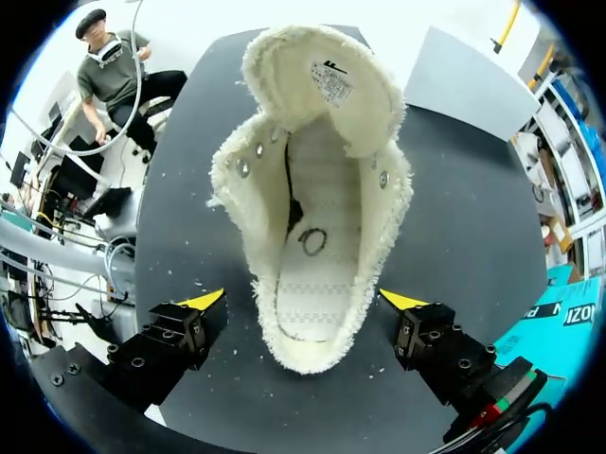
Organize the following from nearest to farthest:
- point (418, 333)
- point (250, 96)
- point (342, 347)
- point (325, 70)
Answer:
1. point (418, 333)
2. point (325, 70)
3. point (342, 347)
4. point (250, 96)

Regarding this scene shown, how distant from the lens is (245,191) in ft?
0.338

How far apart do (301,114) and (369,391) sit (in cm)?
24.2

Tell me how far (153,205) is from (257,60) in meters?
0.205

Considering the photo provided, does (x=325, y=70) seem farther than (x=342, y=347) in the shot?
No

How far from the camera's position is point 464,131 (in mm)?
220

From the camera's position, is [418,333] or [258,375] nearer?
[418,333]

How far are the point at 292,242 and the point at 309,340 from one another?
83mm

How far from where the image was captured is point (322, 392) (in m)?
0.136

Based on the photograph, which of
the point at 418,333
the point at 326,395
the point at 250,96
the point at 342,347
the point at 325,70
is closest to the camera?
the point at 418,333

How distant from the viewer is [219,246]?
176mm

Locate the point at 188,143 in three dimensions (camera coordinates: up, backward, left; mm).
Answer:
(106, -215, 149)

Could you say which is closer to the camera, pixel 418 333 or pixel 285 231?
pixel 418 333

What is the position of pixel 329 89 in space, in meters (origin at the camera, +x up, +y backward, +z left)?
(0.079, -0.097, -0.015)

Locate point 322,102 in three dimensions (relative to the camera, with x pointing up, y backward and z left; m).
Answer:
(0.082, -0.117, -0.013)

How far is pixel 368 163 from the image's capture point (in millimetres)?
118

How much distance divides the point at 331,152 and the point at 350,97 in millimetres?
107

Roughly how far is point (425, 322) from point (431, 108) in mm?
315

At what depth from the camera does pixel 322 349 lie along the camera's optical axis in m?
0.125

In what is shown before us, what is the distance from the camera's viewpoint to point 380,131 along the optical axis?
8.5 cm

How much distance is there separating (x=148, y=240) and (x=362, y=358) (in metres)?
0.255

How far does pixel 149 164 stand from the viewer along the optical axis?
107.9 centimetres

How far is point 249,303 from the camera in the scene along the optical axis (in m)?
0.162
